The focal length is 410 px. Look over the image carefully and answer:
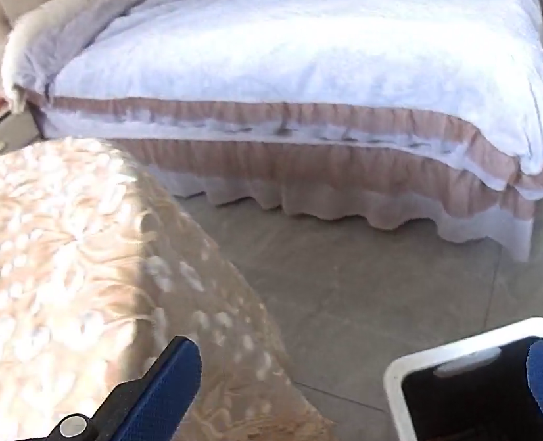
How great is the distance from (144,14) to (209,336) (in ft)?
5.274

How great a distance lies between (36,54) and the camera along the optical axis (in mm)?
1313

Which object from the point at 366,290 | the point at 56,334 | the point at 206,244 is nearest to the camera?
the point at 56,334

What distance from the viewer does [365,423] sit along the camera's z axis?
1.990ft

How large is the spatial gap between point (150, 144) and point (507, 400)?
1116 millimetres

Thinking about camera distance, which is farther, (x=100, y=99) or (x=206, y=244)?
(x=100, y=99)

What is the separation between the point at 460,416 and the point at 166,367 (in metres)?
0.543

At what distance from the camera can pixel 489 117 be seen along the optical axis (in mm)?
565

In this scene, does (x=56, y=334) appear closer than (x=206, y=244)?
Yes

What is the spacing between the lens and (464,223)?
772 millimetres

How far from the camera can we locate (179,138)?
1.091m

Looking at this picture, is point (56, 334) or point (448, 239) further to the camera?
point (448, 239)

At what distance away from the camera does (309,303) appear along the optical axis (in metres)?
0.841

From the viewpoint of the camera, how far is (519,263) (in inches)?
29.75

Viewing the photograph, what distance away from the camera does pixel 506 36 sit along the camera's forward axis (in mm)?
556

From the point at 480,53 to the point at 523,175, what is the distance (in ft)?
0.705

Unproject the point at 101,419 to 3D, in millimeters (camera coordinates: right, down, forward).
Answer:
(-39, 42, 75)

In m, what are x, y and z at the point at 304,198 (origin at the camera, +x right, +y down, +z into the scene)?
(0.079, -0.054, 0.988)

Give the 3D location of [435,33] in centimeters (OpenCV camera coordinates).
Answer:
(26.2, -32.2, 59.1)

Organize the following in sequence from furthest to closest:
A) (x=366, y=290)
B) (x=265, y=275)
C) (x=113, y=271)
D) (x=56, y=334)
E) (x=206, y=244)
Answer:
1. (x=265, y=275)
2. (x=366, y=290)
3. (x=206, y=244)
4. (x=113, y=271)
5. (x=56, y=334)

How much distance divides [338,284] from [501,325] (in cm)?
35.5

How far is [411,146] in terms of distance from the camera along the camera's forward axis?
28.63 inches

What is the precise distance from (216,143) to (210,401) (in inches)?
33.02
